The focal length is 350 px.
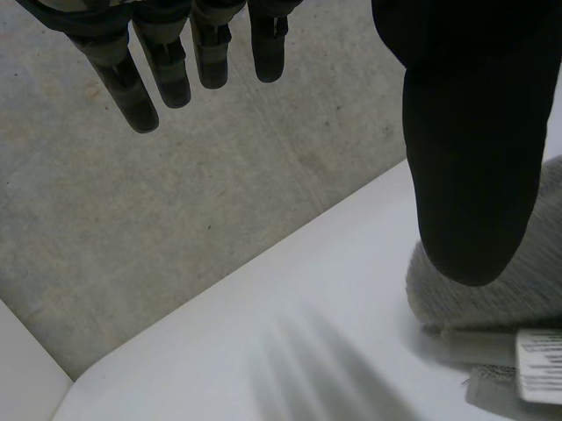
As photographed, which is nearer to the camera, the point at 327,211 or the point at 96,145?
the point at 96,145

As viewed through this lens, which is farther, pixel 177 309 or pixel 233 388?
pixel 177 309

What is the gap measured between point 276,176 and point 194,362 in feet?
1.243

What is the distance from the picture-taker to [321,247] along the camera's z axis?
21.66 inches

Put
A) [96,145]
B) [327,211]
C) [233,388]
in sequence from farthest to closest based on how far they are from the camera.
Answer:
1. [327,211]
2. [96,145]
3. [233,388]

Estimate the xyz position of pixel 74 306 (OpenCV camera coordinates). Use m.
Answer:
(-0.377, 0.170, 0.622)

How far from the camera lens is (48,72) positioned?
57.0cm

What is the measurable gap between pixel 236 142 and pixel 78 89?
0.282m

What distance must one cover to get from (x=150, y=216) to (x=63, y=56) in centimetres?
30.2

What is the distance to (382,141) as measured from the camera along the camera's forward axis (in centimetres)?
73.4

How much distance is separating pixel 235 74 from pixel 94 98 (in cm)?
25.1

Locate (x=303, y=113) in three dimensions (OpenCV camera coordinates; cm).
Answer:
(4.3, -19.9, 68.5)

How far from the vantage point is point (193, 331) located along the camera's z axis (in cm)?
52.2

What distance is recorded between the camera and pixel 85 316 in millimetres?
628

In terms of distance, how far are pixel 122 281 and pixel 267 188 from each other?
324 mm

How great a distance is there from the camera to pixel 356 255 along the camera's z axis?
46.2 centimetres

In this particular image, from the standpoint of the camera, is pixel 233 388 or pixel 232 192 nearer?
pixel 233 388

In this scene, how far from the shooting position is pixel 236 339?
0.426 m

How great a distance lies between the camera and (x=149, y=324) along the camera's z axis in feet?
2.152

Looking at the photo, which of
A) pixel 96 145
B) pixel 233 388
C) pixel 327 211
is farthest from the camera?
pixel 327 211

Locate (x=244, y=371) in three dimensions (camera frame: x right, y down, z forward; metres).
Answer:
(-0.039, 0.165, 0.358)

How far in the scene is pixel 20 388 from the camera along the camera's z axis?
50.2 centimetres

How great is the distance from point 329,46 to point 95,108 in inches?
17.86
